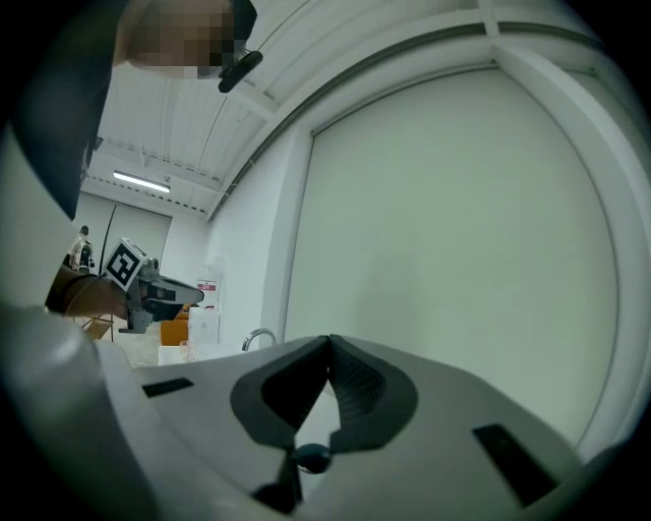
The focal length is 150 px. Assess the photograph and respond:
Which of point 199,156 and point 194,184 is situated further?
point 194,184

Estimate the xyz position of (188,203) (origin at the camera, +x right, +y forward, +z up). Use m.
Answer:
(-3.549, 2.995, 1.461)

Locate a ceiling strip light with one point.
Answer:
(141, 181)

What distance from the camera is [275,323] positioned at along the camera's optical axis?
0.854 m

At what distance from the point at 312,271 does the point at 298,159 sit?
0.881 m

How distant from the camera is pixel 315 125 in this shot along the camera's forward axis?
1.092m

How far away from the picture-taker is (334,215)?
80.7cm

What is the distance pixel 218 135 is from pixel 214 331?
2.338 meters

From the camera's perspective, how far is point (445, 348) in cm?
37.4

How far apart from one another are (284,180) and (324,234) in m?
0.509

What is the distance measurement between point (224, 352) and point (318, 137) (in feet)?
5.651

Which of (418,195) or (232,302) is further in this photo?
(232,302)

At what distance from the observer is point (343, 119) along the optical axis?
964 mm

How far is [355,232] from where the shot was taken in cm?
69.3

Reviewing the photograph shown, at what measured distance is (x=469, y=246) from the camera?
389 millimetres

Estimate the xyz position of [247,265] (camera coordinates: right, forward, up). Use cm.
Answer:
(-57.9, 104.2, -3.7)

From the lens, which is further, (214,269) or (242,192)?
(242,192)

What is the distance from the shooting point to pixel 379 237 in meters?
0.610
